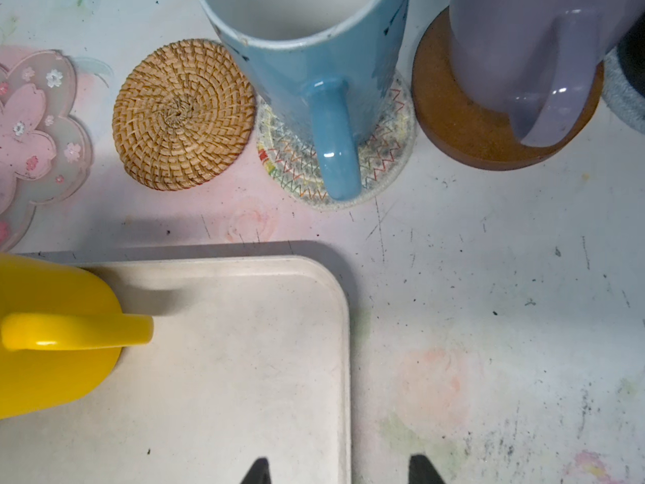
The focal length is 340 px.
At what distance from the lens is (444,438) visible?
185 millimetres

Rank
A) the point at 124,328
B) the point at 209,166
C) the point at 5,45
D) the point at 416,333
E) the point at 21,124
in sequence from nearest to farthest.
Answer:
the point at 124,328 < the point at 416,333 < the point at 209,166 < the point at 21,124 < the point at 5,45

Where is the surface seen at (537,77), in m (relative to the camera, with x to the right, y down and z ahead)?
(0.102, -0.072, 0.166)

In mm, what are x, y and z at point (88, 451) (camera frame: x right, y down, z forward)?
(-153, 128, 218)

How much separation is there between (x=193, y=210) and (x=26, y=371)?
0.126 meters

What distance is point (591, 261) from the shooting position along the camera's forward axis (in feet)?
0.634

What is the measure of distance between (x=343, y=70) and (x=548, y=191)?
0.149m

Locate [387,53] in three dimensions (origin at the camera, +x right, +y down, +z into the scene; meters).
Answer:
(0.027, -0.071, 0.148)

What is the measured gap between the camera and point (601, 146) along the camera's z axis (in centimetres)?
20.7

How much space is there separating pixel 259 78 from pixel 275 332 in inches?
5.25

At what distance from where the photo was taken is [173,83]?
0.879 ft

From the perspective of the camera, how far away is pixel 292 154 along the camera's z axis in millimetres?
238

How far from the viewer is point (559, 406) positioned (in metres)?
0.179

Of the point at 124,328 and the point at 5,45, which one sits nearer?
the point at 124,328

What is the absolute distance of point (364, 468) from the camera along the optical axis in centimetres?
18.8

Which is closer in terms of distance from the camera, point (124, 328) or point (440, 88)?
point (124, 328)

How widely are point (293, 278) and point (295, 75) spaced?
116 millimetres

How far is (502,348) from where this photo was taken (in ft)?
0.626

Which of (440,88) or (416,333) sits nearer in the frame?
(416,333)

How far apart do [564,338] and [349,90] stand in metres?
0.171

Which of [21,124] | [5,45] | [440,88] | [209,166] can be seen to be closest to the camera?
[440,88]

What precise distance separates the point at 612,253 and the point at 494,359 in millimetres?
88

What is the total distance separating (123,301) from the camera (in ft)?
0.779
